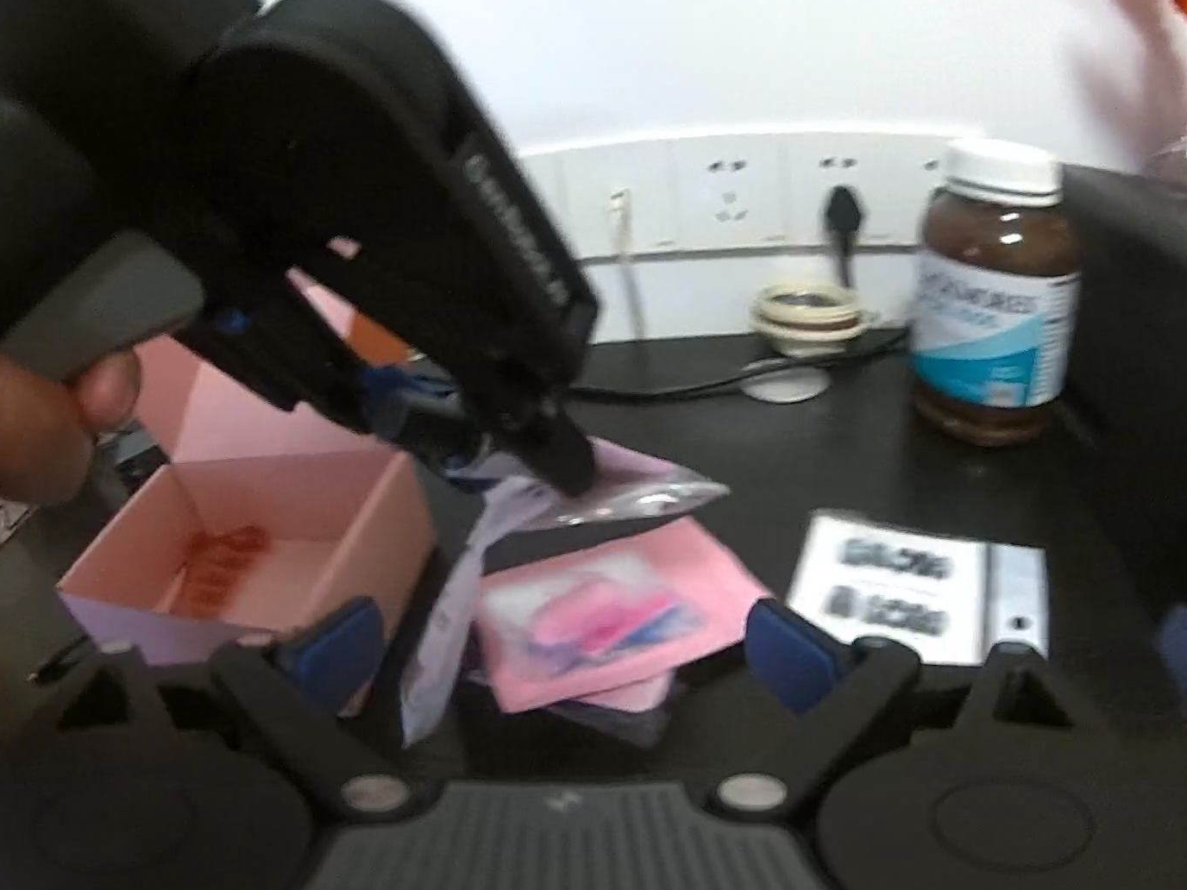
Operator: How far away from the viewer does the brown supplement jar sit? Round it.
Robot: 25 cm
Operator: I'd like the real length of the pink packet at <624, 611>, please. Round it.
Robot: 11 cm
